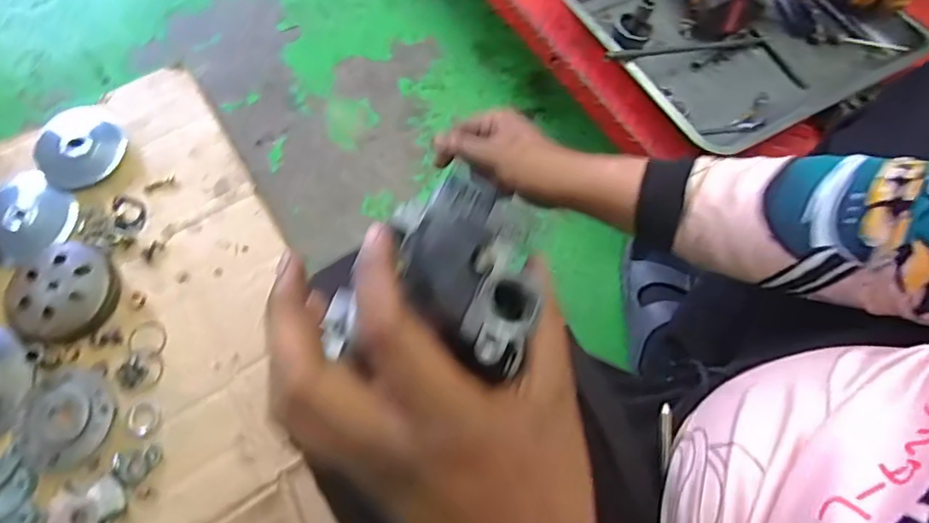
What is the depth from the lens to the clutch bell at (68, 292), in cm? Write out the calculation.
Opposite edges: (5, 292), (120, 291)
Actual span across the view ≈ 14.9 cm
Span in pixels = sqrt((120 - 5)^2 + (292 - 291)^2) = 115 px
Focal length ≈ 550 px
Depth = focal length * actual span / span in pixels = 550 * 14.9 / 115 = 71.3 cm
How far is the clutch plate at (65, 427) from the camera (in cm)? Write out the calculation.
Opposite edges: (67, 368), (66, 472)
Actual span across the view ≈ 12.3 cm
Span in pixels = sqrt((67 - 66)^2 + (472 - 368)^2) = 104 px
Depth = focal length * actual span / span in pixels = 550 * 12.3 / 104 = 65.0 cm
